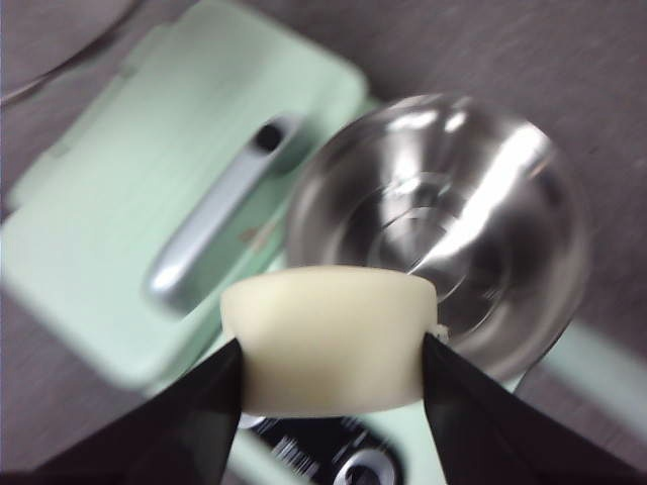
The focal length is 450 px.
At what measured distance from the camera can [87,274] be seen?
0.301 meters

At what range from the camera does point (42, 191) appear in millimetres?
320

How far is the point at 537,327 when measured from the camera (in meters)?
0.230

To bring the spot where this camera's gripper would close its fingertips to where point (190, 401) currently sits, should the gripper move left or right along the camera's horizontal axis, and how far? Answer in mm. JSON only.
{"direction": "left", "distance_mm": 28}

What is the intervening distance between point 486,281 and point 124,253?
0.231 metres

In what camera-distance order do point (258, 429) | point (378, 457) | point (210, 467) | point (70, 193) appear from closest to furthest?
point (210, 467) → point (378, 457) → point (258, 429) → point (70, 193)

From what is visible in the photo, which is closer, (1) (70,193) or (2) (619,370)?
(1) (70,193)

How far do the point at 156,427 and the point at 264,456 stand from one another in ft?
0.788

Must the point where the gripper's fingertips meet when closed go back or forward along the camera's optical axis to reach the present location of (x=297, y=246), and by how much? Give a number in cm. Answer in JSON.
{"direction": "forward", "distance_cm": 12.9}

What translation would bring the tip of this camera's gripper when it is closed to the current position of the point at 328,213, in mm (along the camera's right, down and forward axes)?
(-3, -46, 152)

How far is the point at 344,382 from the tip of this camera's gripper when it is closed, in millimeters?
21

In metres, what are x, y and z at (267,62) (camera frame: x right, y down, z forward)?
(-0.047, -0.130, 0.332)

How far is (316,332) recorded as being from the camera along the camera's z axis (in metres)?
0.104

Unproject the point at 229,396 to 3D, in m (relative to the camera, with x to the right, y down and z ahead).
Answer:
(-0.023, 0.036, 0.105)

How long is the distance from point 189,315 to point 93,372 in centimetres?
14.7

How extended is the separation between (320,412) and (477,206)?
0.648ft

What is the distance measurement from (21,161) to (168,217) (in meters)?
0.225

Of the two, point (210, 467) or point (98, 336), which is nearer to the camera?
point (210, 467)

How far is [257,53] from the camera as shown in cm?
33.5

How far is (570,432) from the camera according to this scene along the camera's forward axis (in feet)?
0.248

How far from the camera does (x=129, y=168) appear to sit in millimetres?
318

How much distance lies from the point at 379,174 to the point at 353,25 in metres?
0.234

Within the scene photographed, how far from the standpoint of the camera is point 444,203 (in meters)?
0.279

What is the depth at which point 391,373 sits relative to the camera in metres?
0.106

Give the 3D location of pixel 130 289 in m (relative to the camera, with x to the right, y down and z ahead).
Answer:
(-0.130, 0.031, 0.296)

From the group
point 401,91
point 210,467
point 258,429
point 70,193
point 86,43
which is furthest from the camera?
point 86,43

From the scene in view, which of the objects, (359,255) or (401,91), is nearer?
(359,255)
